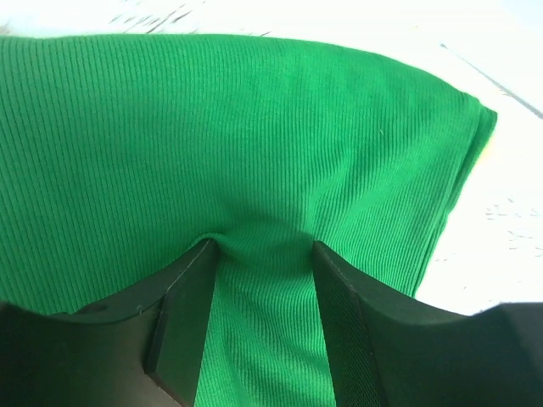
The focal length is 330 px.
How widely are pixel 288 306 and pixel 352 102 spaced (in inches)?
3.78

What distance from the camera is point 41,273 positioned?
4.90 inches

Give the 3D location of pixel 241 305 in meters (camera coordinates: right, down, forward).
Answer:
(-0.011, 0.045, 0.151)

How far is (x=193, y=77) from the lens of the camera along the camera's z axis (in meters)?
0.126

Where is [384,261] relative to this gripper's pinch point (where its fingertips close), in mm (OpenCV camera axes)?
(64, 11, 24)

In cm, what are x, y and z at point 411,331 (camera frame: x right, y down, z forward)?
(2.1, 1.8, 4.7)

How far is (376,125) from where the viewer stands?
15.2 cm

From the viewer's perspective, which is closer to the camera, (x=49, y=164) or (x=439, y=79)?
(x=49, y=164)

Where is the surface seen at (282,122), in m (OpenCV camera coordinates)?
(0.007, -0.035, 0.138)

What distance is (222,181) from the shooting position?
0.446 feet

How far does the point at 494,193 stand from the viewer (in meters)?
0.198

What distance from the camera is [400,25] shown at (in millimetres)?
154

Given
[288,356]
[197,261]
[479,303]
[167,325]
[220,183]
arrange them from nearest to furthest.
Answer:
[167,325] → [197,261] → [220,183] → [288,356] → [479,303]

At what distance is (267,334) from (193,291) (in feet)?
0.207

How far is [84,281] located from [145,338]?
81 millimetres

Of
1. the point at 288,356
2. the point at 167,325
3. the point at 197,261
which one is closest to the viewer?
the point at 167,325

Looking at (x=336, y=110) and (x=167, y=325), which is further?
(x=336, y=110)

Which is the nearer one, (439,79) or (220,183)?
(220,183)

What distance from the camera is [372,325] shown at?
2.51 inches

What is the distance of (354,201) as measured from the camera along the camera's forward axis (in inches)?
6.15

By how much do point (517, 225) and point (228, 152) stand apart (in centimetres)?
19.6

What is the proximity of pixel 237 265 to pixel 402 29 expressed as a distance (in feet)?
0.439

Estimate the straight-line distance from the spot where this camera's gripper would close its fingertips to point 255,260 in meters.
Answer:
0.007

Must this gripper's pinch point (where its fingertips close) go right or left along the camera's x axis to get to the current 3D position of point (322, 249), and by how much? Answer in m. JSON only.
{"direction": "right", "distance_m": 0.024}

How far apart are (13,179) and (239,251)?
8.8 centimetres

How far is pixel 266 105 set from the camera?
0.136 m

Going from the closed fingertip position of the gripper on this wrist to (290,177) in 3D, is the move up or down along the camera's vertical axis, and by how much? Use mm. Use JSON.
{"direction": "up", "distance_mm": 30}
